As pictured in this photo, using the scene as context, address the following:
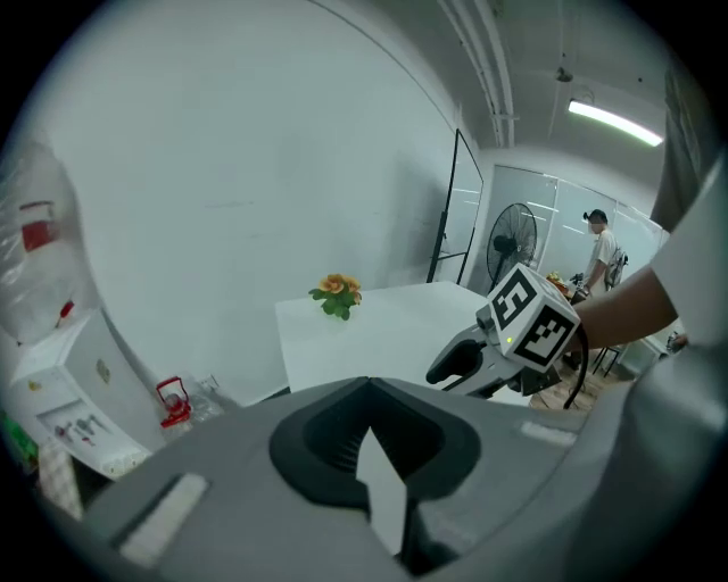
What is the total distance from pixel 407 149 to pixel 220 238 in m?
1.189

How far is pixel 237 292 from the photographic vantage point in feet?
1.848

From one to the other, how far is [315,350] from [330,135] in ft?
2.720

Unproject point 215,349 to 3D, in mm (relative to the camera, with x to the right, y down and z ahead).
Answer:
(-618, 237, 548)

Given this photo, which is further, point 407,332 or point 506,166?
point 506,166

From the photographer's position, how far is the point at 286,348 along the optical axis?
1.117 feet

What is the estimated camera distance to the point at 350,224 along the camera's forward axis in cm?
85.5

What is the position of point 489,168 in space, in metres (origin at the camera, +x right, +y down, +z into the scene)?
(1.996, -2.001, 2.055)

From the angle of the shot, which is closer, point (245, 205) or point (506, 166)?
point (245, 205)

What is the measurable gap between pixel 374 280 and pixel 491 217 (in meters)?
2.514

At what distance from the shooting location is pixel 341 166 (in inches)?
26.83

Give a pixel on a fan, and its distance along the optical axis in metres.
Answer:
[513,246], 1.276 metres

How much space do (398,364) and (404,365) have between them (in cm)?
1.2

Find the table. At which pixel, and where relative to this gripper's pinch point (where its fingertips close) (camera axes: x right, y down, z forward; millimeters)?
(374,323), offset (16, 36, 367)

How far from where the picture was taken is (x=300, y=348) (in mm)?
350

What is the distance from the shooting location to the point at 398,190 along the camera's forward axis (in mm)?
1022

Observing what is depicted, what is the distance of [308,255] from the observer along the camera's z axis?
0.745 m

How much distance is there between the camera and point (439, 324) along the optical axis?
509mm

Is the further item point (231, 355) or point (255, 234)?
point (231, 355)

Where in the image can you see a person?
(600, 250)
